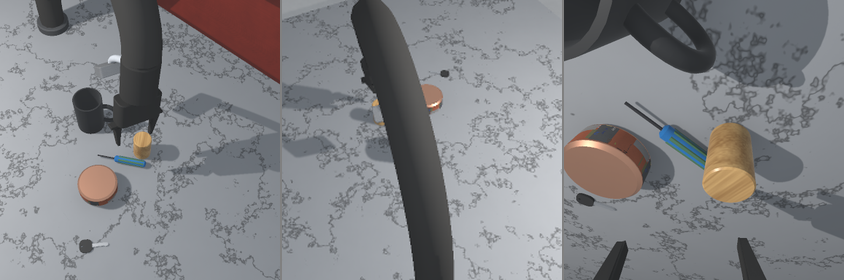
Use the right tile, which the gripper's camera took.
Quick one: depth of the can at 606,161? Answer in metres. 0.186
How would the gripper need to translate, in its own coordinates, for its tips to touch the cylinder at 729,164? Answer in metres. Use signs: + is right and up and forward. +0.033, +0.037, +0.033
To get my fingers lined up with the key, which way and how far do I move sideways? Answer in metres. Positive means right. -0.150
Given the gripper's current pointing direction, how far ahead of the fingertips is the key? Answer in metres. 0.143
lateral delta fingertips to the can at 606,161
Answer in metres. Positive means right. -0.076
